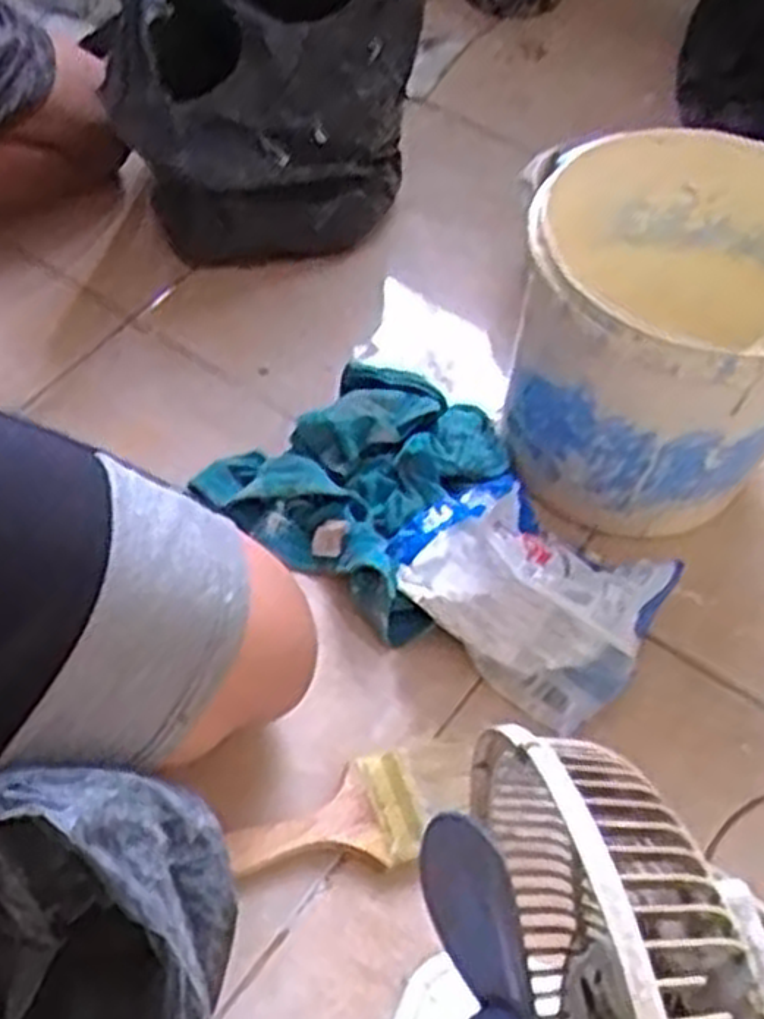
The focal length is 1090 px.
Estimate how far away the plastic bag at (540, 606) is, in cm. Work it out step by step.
Opposite edges: (401, 567), (629, 680)
True size ≈ 15.9 cm
Size in pixels = sqrt((629 - 401)^2 + (680 - 567)^2) = 254 px
Distance from the camera = focal length * true size / size in pixels = 1090 * 15.9 / 254 = 68.2 cm
